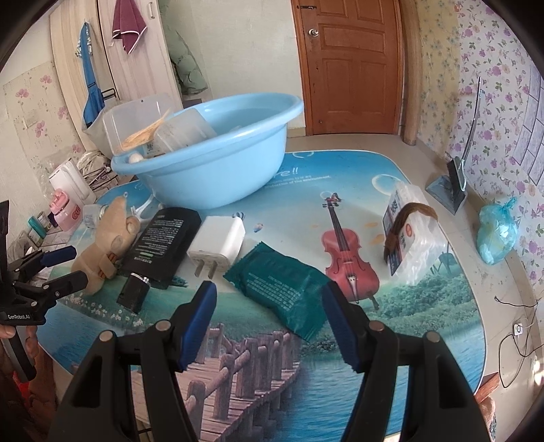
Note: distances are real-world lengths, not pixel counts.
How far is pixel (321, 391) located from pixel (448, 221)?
I'd say 118.5 cm.
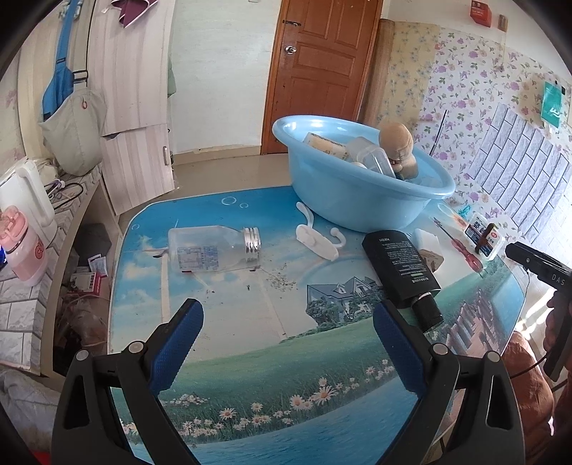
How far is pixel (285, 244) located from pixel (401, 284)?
I'd say 12.2 cm.
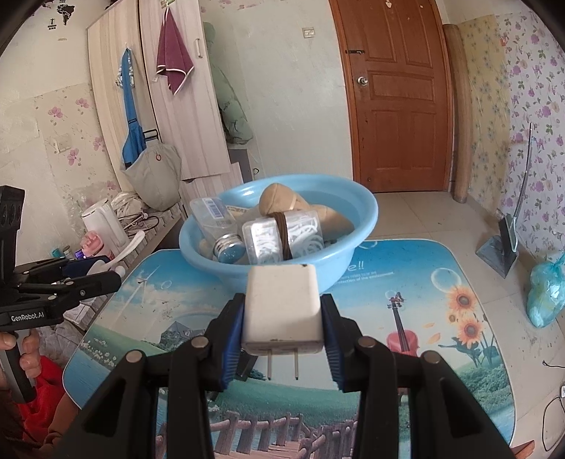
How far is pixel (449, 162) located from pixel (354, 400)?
I'd say 196.5 cm.
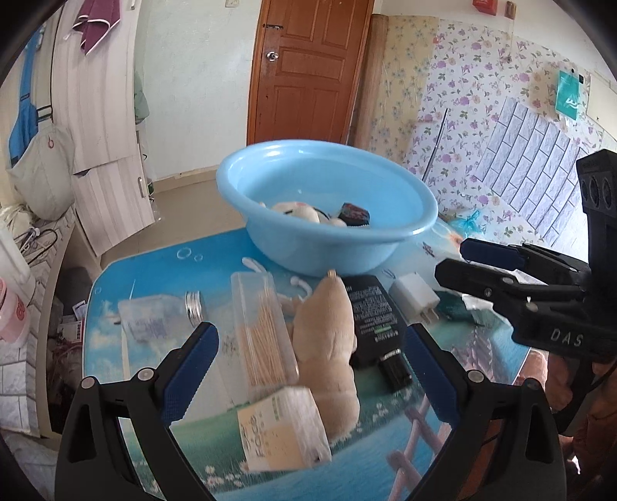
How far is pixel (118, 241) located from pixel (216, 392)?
I'd say 102.9 cm.
